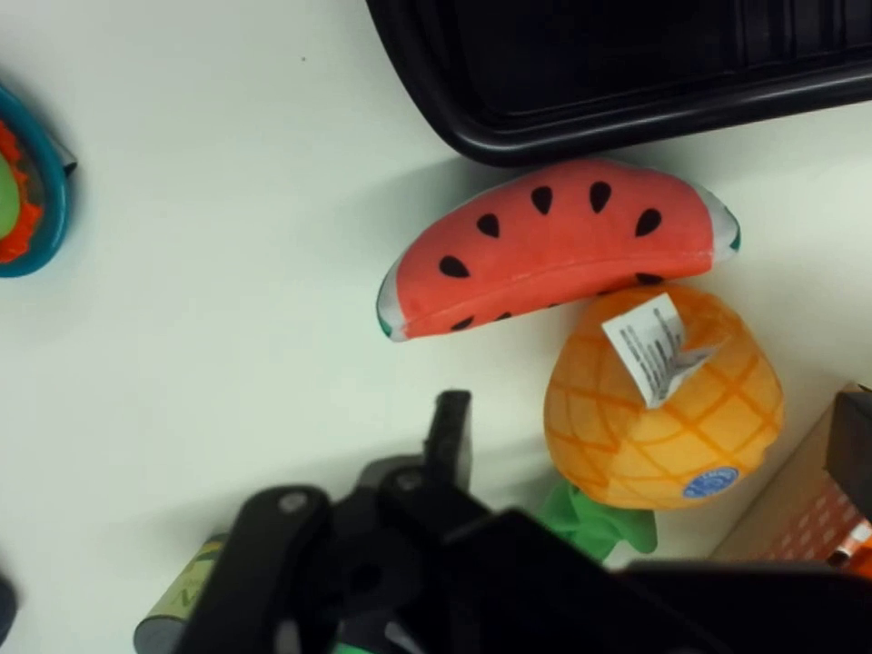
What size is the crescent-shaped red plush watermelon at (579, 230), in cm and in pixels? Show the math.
Physical size ≈ 12.2 cm
Endpoints: (386, 276), (716, 198)
Size in the image = √((716 − 386)² + (276 − 198)²) = 339 px
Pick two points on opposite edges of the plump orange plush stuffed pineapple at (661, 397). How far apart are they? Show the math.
Physical size ≈ 8.4 cm
Endpoints: (545, 405), (780, 389)
Size in the image = √((780 − 545)² + (405 − 389)²) = 236 px
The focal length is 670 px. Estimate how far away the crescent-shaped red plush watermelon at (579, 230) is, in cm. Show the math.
Depth = focal length × physical size / size in the image = 670 × 12.2 / 339 = 24.1 cm
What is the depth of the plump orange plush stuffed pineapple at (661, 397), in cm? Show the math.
Depth = focal length × physical size / size in the image = 670 × 8.4 / 236 = 23.8 cm
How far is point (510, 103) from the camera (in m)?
0.270
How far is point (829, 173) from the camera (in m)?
0.265
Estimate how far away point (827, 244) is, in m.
0.276
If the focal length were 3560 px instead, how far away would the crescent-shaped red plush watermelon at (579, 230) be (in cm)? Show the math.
Depth = focal length × physical size / size in the image = 3560 × 12.2 / 339 = 128.1 cm
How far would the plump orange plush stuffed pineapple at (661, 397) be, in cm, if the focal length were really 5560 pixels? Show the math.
Depth = focal length × physical size / size in the image = 5560 × 8.4 / 236 = 197.9 cm
